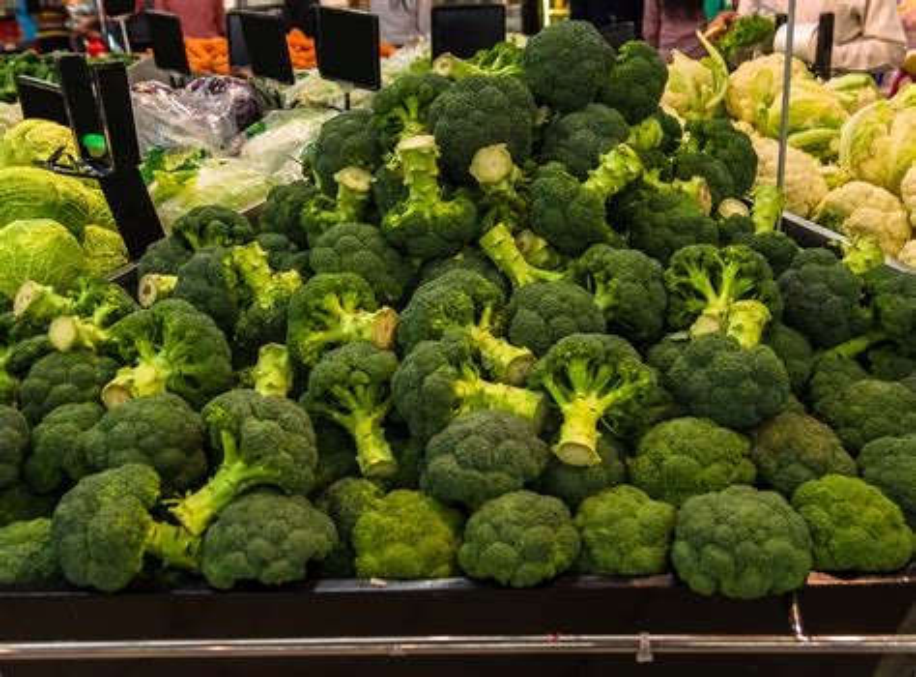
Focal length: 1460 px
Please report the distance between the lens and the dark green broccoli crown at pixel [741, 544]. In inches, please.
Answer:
Around 57.0 in.
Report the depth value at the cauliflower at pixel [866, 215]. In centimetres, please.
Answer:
Around 234.7 cm.
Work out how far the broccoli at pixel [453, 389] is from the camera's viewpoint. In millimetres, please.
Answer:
It's about 1598 mm away.
